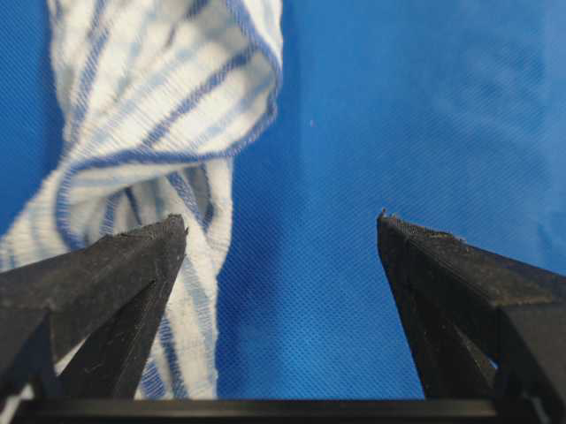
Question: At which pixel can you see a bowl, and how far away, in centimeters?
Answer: Not in view

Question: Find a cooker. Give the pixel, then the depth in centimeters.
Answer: Not in this picture

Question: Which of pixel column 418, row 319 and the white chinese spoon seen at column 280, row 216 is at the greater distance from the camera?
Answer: No white chinese spoon visible

